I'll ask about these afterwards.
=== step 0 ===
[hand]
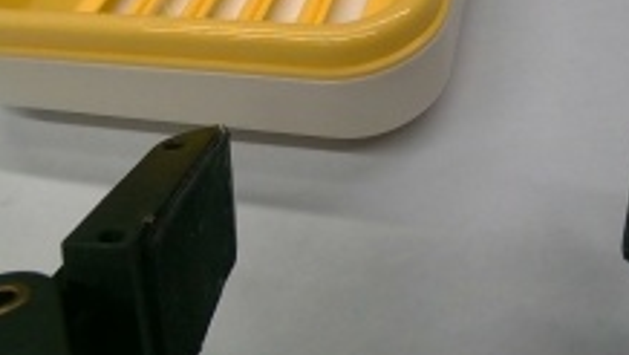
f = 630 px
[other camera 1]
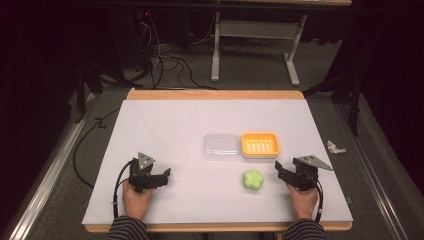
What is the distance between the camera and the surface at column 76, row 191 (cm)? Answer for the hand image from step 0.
About 16.1 cm.
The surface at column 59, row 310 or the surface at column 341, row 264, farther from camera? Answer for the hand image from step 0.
The surface at column 341, row 264.
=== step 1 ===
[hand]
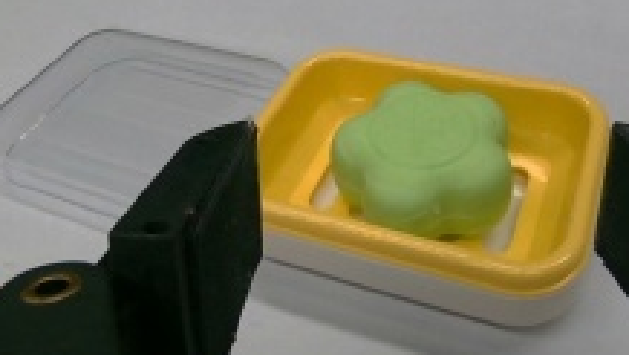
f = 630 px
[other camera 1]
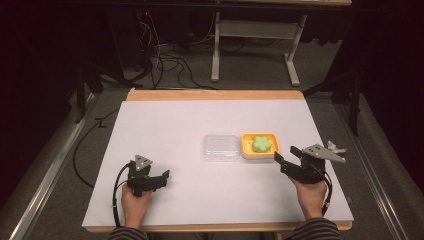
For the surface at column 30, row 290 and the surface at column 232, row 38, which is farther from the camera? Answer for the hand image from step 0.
The surface at column 232, row 38.
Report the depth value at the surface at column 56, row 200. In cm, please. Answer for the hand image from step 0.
About 16.0 cm.
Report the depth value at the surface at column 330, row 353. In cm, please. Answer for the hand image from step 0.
About 12.3 cm.
